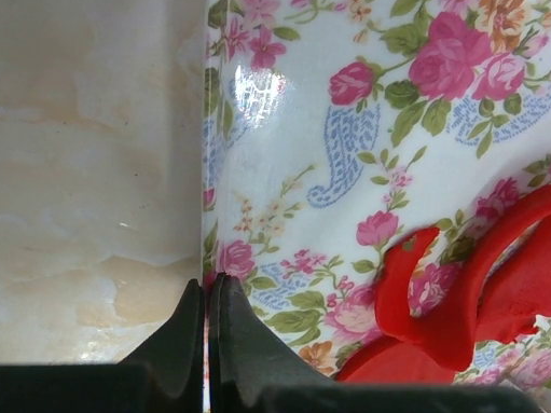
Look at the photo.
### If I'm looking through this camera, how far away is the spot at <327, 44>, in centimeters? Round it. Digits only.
13

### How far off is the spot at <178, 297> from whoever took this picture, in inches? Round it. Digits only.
6

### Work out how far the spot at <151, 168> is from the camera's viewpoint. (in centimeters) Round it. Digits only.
13

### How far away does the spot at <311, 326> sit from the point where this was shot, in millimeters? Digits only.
184

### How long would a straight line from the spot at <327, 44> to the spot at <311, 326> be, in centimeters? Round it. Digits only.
11

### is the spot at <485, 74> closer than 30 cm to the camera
Yes.

